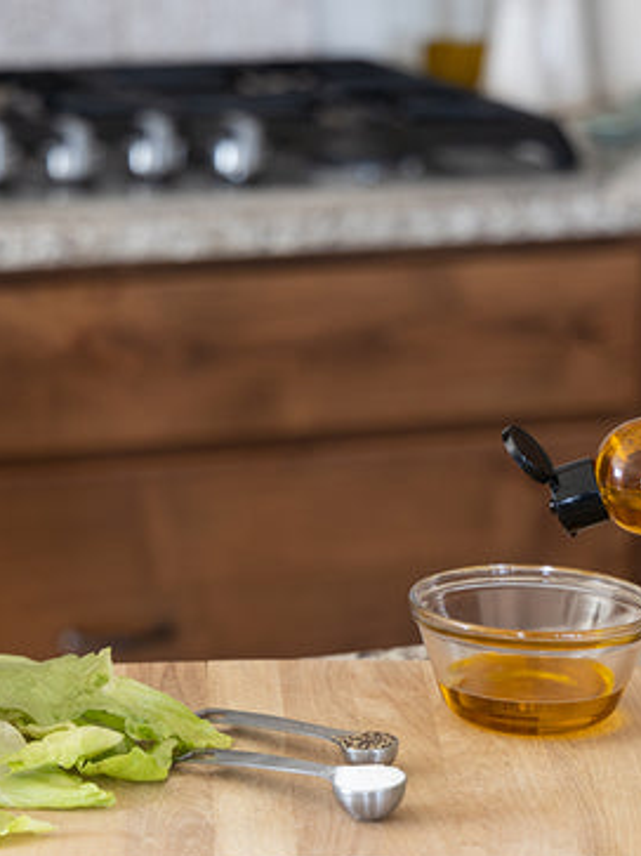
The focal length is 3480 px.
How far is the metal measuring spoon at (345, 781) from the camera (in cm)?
131.8
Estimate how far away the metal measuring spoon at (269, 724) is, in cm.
137.4
